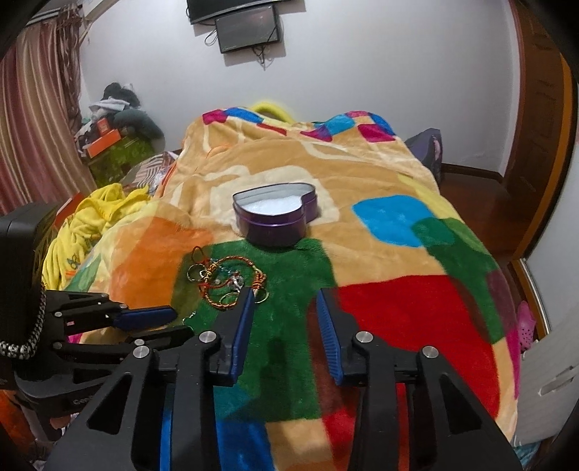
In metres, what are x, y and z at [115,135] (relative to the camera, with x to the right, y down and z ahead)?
(-1.184, -0.743, 1.131)

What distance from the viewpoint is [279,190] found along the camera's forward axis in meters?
0.281

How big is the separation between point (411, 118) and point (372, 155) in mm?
1074

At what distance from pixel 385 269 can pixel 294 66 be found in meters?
1.451

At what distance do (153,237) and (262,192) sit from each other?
14.5cm

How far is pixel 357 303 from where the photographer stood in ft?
0.516

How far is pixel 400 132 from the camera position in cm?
127.9

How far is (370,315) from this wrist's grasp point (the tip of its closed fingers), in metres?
0.068

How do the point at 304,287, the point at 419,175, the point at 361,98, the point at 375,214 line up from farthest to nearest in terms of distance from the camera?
1. the point at 361,98
2. the point at 419,175
3. the point at 375,214
4. the point at 304,287

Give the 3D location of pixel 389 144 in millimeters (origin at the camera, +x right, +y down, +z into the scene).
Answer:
(329, -293, 585)

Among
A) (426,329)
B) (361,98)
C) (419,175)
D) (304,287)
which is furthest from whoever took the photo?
(361,98)

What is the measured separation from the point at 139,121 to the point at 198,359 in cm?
186.9

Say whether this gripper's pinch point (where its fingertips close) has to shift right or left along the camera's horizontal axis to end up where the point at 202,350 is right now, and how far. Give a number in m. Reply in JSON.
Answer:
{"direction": "left", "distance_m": 0.029}

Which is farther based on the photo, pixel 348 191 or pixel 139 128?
pixel 139 128

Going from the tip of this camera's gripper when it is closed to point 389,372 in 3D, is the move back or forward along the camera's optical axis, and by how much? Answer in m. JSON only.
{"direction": "back", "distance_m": 0.073}

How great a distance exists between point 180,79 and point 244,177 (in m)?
1.507

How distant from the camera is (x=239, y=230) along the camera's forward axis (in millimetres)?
253

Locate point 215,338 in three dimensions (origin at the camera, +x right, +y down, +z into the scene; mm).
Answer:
(-24, 36, 74)

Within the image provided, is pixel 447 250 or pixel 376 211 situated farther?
pixel 376 211

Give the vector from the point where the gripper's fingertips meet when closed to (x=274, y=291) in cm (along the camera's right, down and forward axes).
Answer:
(-0.8, 0.6, 5.3)

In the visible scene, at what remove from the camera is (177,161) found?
65.4 cm

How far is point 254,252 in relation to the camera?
22.4 cm

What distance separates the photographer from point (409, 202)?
0.832 feet

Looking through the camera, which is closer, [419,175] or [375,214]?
[375,214]

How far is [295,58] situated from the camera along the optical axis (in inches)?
41.74

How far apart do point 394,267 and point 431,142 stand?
4.439 feet

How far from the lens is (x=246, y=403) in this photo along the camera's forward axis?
113mm
